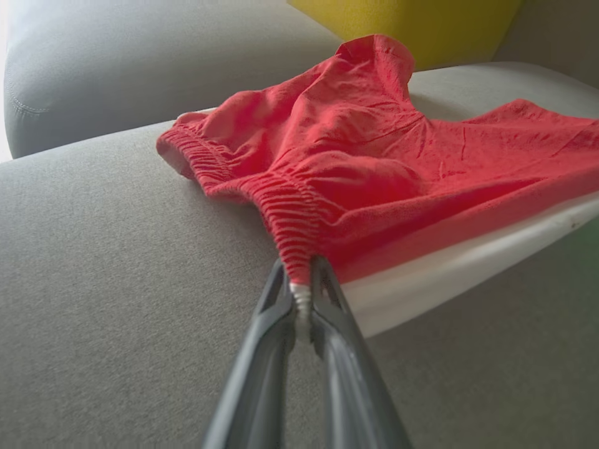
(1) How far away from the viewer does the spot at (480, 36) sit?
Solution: Approximately 538 millimeters.
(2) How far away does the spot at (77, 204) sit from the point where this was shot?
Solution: Approximately 215 millimeters.
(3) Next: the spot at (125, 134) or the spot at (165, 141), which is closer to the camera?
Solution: The spot at (165, 141).
